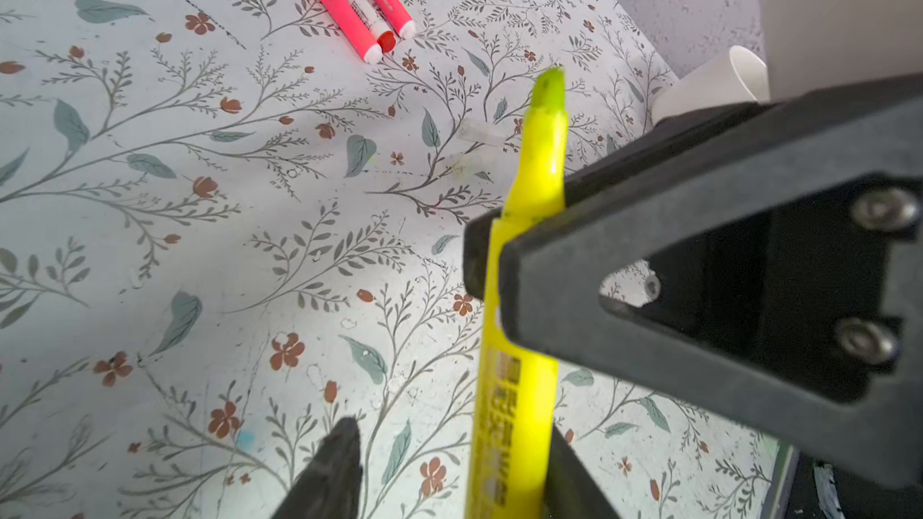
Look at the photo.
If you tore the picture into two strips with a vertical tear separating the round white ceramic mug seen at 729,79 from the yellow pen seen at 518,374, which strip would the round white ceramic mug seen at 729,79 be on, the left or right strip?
right

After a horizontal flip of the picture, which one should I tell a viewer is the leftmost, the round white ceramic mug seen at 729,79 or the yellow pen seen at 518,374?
the round white ceramic mug

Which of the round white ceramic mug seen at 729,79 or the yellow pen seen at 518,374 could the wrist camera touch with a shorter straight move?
the yellow pen

